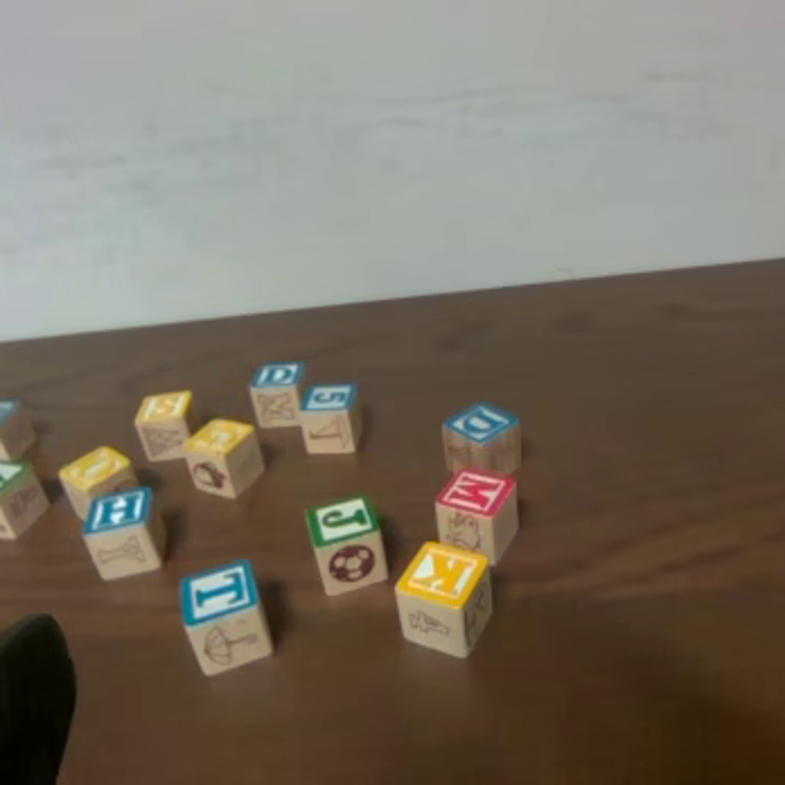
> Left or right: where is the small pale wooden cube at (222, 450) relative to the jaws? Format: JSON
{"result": "left"}
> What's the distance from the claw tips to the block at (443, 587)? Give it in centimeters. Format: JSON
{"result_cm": 20.3}
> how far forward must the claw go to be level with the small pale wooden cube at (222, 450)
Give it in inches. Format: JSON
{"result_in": 10.9}
